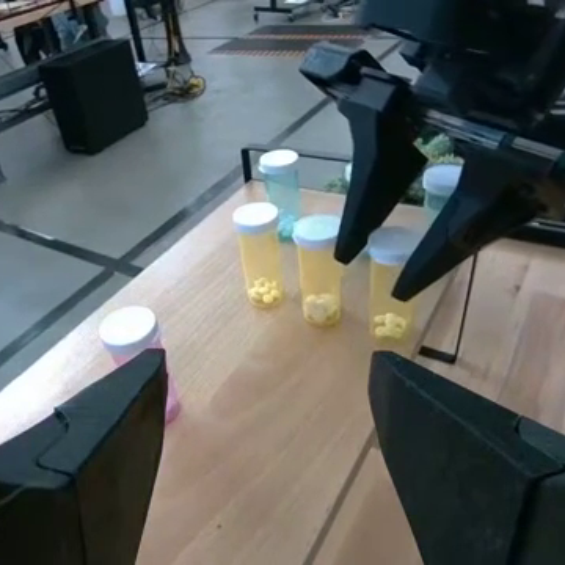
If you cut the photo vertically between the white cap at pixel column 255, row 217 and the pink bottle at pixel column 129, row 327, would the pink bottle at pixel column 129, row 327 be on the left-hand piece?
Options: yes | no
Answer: yes
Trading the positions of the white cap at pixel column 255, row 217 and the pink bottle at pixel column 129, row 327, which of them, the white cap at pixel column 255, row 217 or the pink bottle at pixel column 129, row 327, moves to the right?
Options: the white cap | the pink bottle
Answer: the pink bottle
